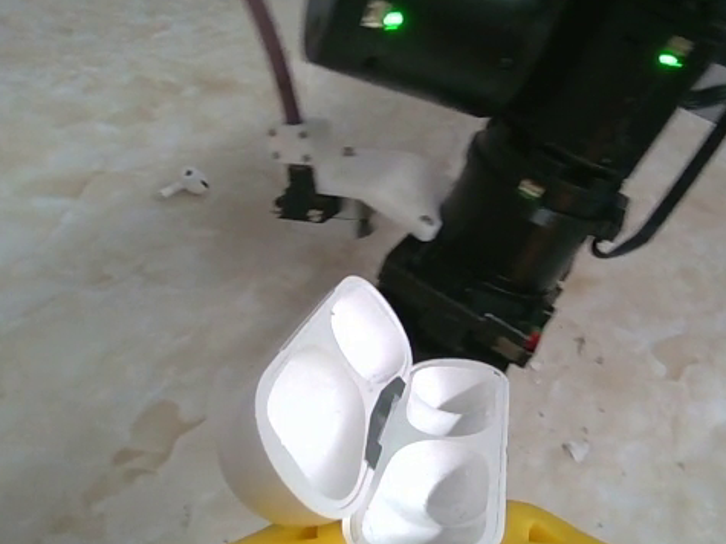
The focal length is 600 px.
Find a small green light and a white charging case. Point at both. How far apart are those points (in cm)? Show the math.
Small green light: at (392, 19), depth: about 15.6 cm
White charging case: at (361, 437), depth: about 8.8 cm
Difference in the image plane: about 9.6 cm
Depth difference = 15.6 - 8.8 = 6.8 cm
Distance = sqrt(difference in the image plane^2 + depth difference^2) = sqrt(9.6^2 + 6.8^2) = 11.8 cm
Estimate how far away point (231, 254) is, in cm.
37.2
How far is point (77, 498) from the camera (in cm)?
26.0
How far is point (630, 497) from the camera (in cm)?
31.3
